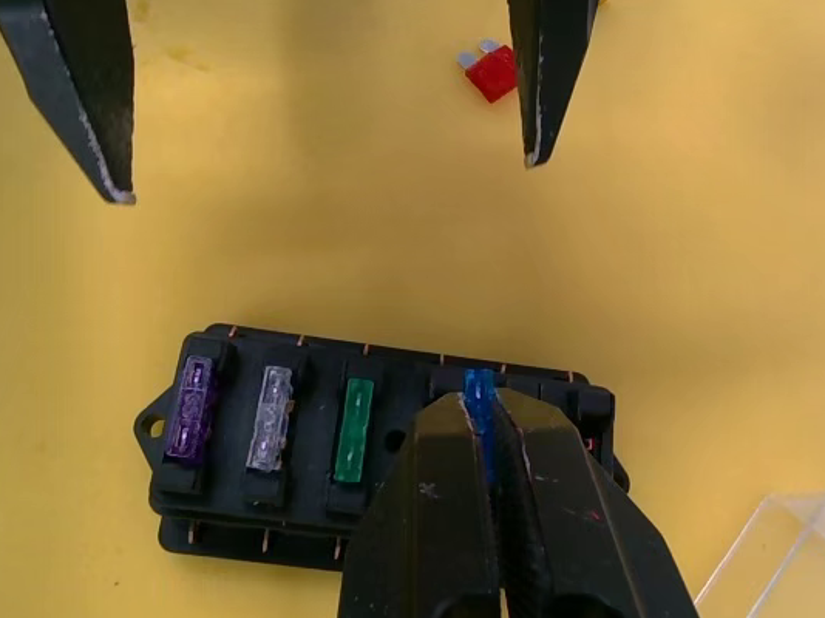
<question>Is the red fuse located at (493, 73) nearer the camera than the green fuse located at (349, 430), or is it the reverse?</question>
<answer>Closer: the green fuse</answer>
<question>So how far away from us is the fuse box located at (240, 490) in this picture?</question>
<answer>Somewhere near 4.9 inches.</answer>
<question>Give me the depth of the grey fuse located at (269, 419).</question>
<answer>Its depth is about 5.0 inches.</answer>
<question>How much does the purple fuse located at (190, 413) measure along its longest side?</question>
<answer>I make the purple fuse located at (190, 413) about 0.8 inches.</answer>
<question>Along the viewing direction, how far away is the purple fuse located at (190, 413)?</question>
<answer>Maybe 4.9 inches.</answer>
